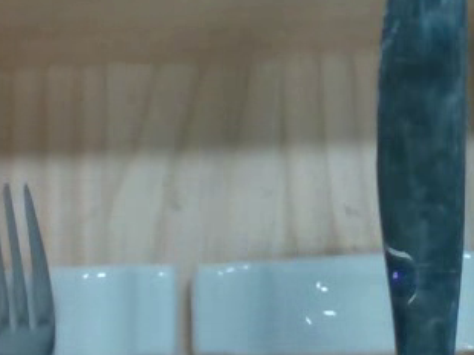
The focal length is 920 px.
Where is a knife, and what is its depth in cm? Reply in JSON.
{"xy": [422, 115], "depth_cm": 16.9}
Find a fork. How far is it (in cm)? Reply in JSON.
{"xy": [12, 337], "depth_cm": 30.7}
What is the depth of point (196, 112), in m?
0.34
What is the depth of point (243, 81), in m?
0.34
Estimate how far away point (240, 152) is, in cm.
33.1
